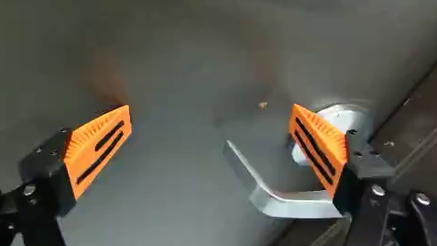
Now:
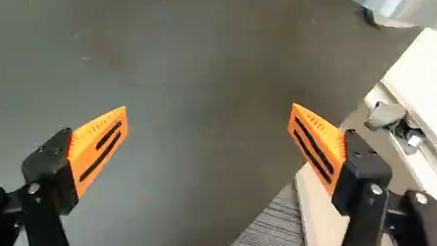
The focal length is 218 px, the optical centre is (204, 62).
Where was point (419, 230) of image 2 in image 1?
on the gripper
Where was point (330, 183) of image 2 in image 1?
on the gripper
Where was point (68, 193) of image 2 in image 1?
on the gripper
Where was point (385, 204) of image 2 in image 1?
on the gripper
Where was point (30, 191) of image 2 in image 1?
on the gripper
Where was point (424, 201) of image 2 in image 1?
on the gripper
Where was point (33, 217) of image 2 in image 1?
on the gripper
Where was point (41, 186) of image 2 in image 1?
on the gripper
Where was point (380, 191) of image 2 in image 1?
on the gripper
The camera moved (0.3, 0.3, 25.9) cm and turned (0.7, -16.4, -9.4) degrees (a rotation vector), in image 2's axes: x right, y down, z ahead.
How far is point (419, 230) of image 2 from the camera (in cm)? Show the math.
In image 1: it moves with the camera, so can't triangulate
Estimated depth ≈ 8.8 cm
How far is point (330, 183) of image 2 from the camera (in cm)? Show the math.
In image 1: it moves with the camera, so can't triangulate
Estimated depth ≈ 12.6 cm
